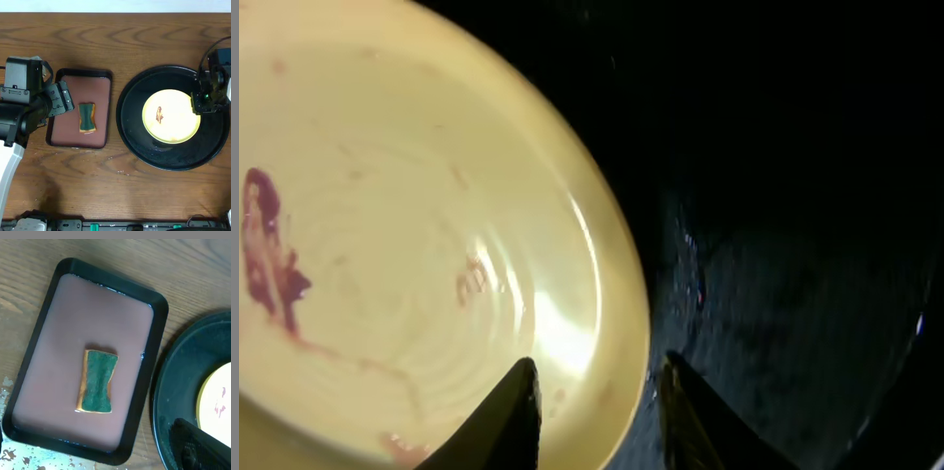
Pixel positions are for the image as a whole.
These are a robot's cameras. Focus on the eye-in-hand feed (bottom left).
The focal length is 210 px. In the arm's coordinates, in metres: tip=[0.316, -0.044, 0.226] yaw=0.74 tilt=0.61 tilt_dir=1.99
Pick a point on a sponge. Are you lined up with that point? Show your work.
Sponge: pixel (97, 381)
Spot straight below the gripper: (52, 393)
Gap right in the picture ≈ 0.067 m
Gap up in the picture ≈ 0.019 m
Picture right, in the arm's axes = (cos(yaw), sin(yaw)) = (cos(0.74), sin(0.74)) = (0.738, 0.674)
Picture up, in the arm's axes = (-sin(yaw), cos(yaw)) = (-0.674, 0.738)
Move = gap right × picture right + gap up × picture up = 0.067 × (0.738, 0.674) + 0.019 × (-0.674, 0.738) = (0.037, 0.059) m
New position = tip + move = (0.316, -0.044) + (0.037, 0.059) = (0.353, 0.015) m
Length of the move = √(0.037² + 0.059²) = 0.070 m
Lined up (within 0.02 m)? 0.070 ≥ 0.02, so no
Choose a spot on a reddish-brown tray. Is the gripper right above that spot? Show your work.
Reddish-brown tray: pixel (65, 322)
Spot straight below the gripper: (52, 393)
Gap right in the picture ≈ 0.017 m
Gap up in the picture ≈ 0.110 m
Picture right, in the arm's axes = (cos(yaw), sin(yaw)) = (cos(0.74), sin(0.74)) = (0.738, 0.674)
Picture up, in the arm's axes = (-sin(yaw), cos(yaw)) = (-0.674, 0.738)
Move = gap right × picture right + gap up × picture up = 0.017 × (0.738, 0.674) + 0.110 × (-0.674, 0.738) = (-0.062, 0.093) m
New position = tip + move = (0.316, -0.044) + (-0.062, 0.093) = (0.254, 0.049) m
Length of the move = √((-0.062)² + 0.093²) = 0.112 m
Lined up (within 0.02 m)? 0.112 ≥ 0.02, so no
